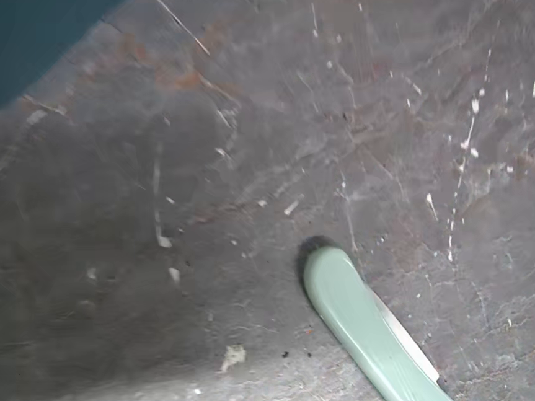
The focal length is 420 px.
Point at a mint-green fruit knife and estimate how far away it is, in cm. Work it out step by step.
Pixel: (392, 362)
Edges: (357, 365), (404, 329)
Size in the image = sqrt((404 - 357)^2 + (365 - 329)^2) = 59 px
Physical size: about 2.5 cm
Distance = focal length * physical size / size in the image = 420 * 2.5 / 59 = 17.8 cm
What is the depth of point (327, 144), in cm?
17.5
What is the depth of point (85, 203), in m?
0.153
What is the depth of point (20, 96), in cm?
14.8
